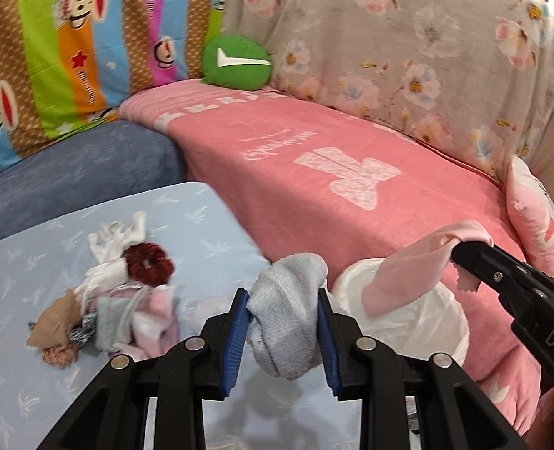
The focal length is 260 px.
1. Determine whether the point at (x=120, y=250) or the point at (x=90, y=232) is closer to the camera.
point at (x=120, y=250)
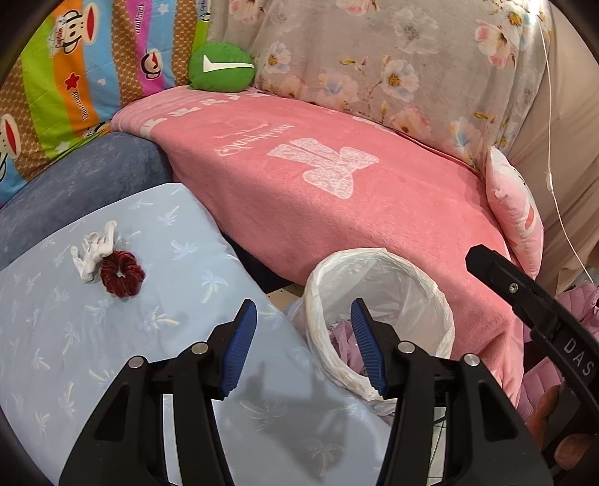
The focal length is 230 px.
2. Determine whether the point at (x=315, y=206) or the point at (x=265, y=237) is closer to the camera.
point at (x=315, y=206)
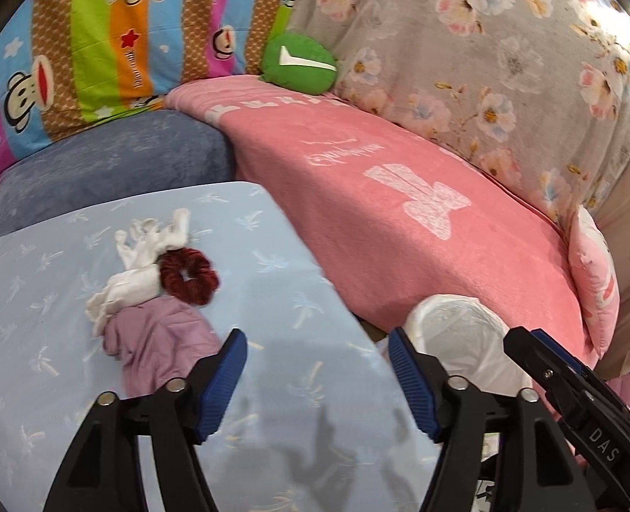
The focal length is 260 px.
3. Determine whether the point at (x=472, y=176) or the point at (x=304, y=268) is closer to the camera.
point at (x=304, y=268)
